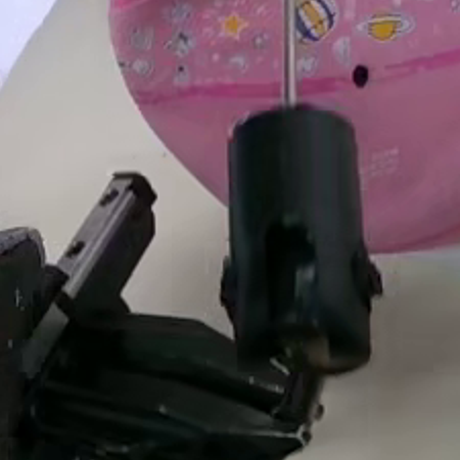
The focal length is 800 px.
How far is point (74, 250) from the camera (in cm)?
23.3
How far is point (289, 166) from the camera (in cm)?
11.1
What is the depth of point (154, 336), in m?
0.20
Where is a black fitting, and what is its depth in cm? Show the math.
Position in the image: (297, 240)
Opposite edges: (302, 105), (302, 356)
Size in pixels = 356 - 105 = 251 px
Actual size ≈ 3.6 cm
Depth = focal length · actual size / size in pixels = 800 · 3.6 / 251 = 11.5 cm
